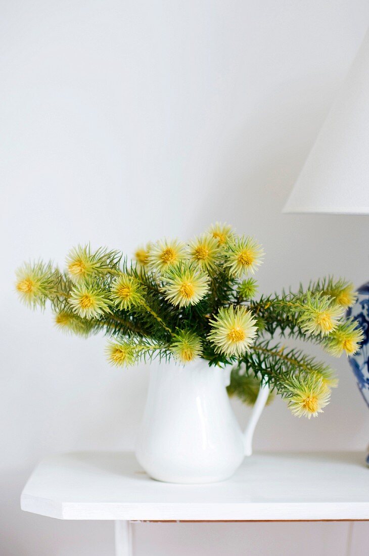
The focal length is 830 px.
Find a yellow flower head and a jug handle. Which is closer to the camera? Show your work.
Yellow flower head: at (90, 262), depth ≈ 112.9 cm
Jug handle: at (255, 418), depth ≈ 125.0 cm
Compare the depths: 112.9 < 125.0
Closer to the camera: yellow flower head
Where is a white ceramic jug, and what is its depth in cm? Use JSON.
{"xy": [192, 425], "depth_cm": 117.7}
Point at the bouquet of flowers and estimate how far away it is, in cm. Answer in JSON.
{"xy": [202, 312], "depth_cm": 116.5}
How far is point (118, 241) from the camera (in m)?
1.513
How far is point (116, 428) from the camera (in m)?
1.522
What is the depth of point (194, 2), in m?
1.498
